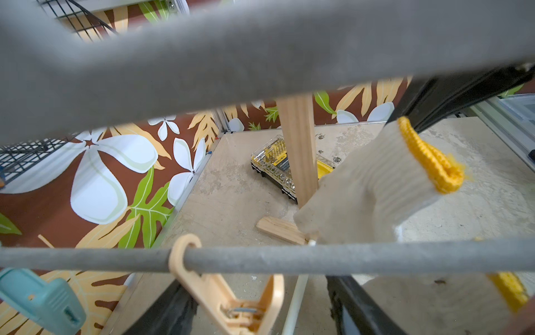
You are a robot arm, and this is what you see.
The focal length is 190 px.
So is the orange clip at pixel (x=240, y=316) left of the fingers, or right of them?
Left.
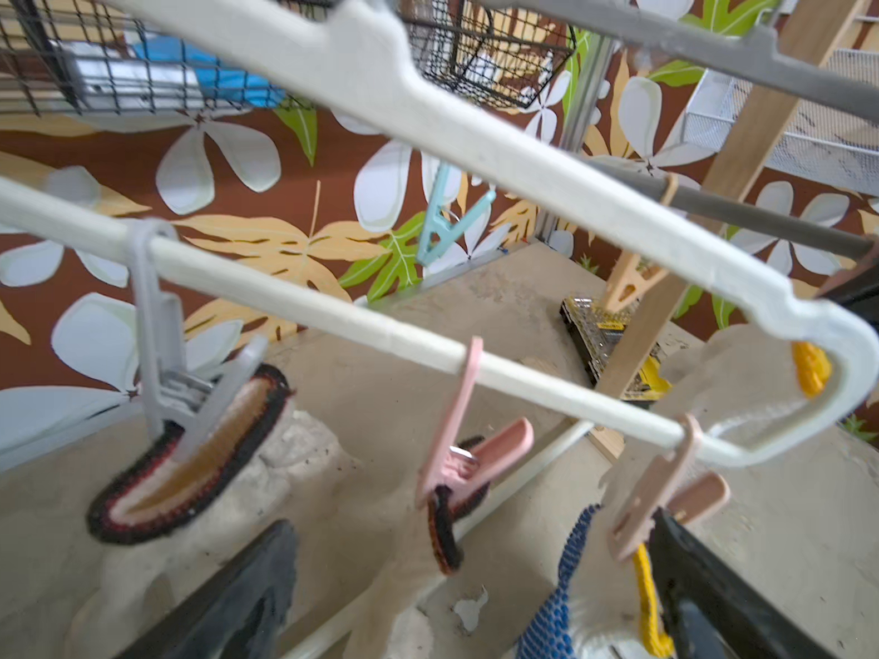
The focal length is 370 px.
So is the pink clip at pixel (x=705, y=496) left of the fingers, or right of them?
Right.
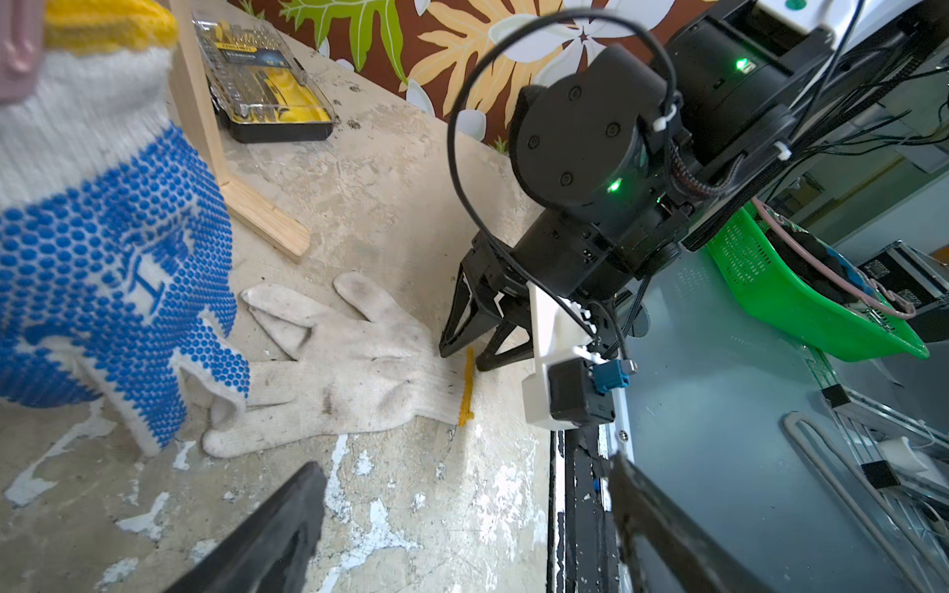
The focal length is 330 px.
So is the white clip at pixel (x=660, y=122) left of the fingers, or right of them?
Right.
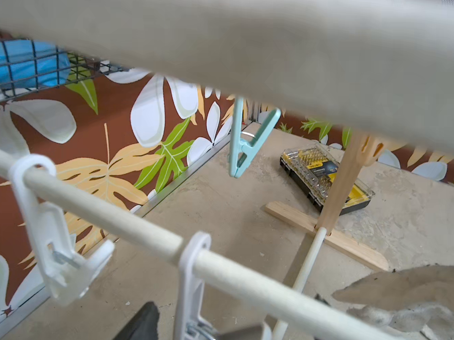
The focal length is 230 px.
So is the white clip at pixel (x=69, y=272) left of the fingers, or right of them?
Left.
